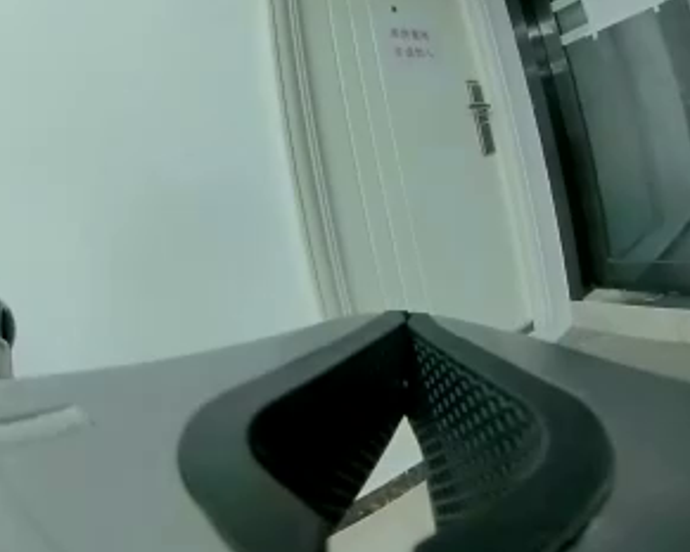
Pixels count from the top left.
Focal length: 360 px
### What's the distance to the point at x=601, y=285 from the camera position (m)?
1.569 m

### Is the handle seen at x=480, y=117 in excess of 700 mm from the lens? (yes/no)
Yes

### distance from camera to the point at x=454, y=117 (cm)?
126.3 cm

